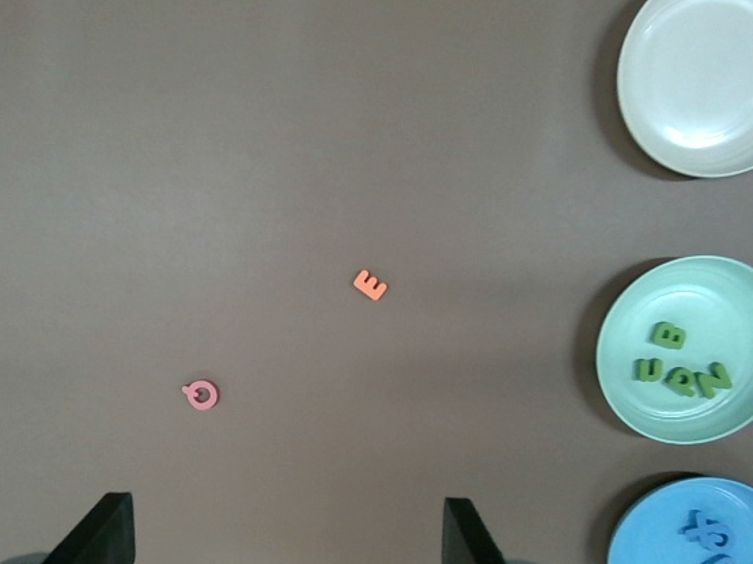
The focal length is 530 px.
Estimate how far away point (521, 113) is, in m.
0.530
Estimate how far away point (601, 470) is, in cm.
58.3
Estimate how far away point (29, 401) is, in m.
0.583
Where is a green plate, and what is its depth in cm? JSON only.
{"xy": [624, 318], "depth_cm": 55.2}
